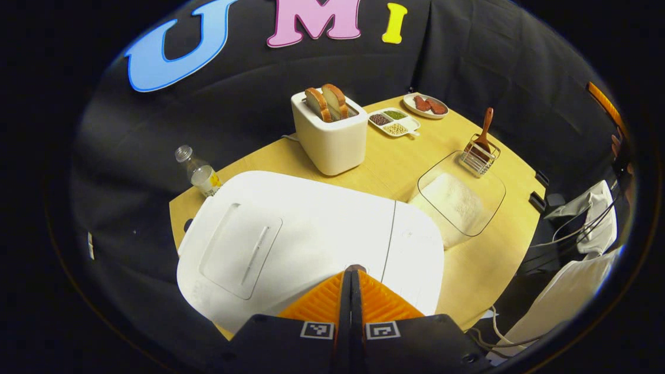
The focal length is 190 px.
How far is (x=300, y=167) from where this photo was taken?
498 millimetres

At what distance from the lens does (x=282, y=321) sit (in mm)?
64

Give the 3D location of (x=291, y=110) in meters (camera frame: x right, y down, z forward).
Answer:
(-0.145, -0.295, 0.587)

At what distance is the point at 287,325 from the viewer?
0.062 metres

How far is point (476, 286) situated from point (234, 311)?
1.480 feet

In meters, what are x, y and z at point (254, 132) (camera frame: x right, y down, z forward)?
(-0.263, -0.203, 0.564)

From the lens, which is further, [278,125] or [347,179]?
[278,125]

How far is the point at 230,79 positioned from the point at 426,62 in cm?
104.9

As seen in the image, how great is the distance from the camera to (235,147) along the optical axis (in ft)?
1.823

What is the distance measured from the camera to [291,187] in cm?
21.2

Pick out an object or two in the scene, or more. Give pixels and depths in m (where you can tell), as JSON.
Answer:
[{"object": "small dark button", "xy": [356, 267]}, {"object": "white rice cooker", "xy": [300, 237], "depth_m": 0.175}, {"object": "wooden spoon", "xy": [482, 137], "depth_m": 0.409}]

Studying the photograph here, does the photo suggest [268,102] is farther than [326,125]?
Yes

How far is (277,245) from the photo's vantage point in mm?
170

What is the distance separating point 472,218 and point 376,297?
0.387 metres

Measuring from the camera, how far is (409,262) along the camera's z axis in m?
0.156

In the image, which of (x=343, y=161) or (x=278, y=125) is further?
(x=278, y=125)

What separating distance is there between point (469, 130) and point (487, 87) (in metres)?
0.489

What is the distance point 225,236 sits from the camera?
0.579ft
